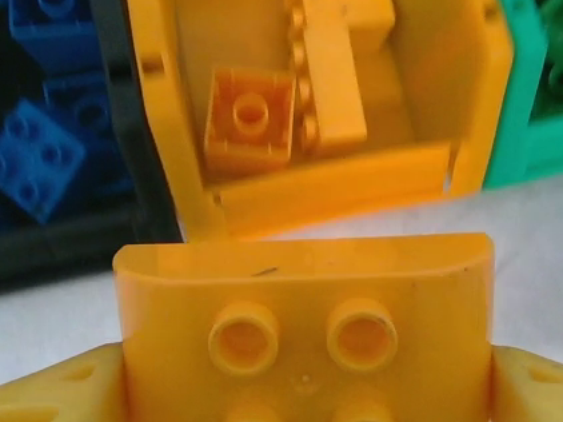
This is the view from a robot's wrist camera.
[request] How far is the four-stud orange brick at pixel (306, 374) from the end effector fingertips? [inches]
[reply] It measures 0.7 in.
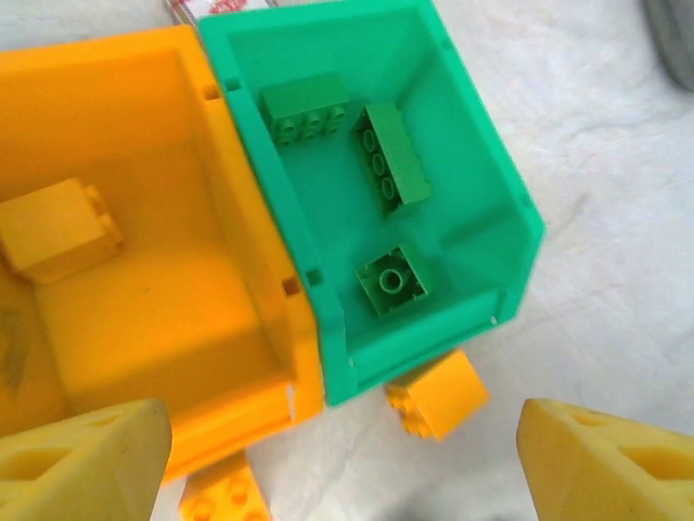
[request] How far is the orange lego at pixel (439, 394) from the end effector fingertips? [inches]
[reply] It measures 5.6 in.
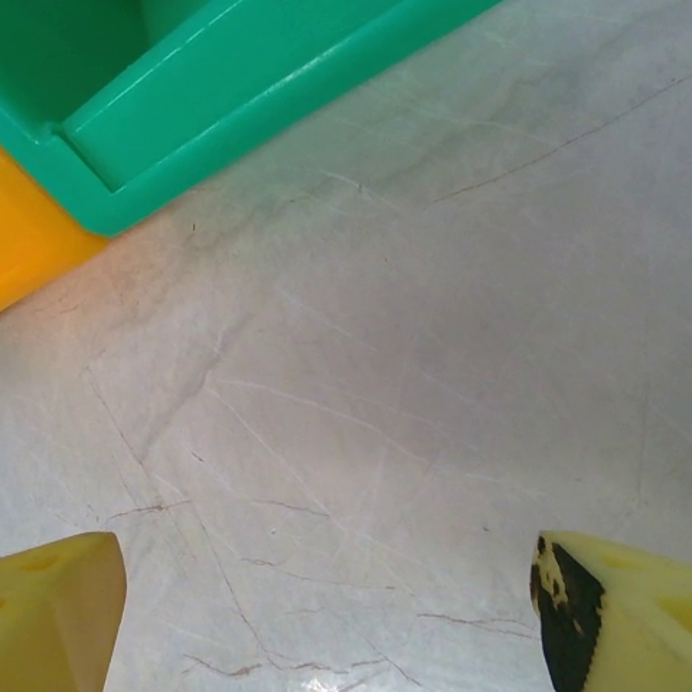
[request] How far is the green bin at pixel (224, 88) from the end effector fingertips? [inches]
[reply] It measures 3.9 in.
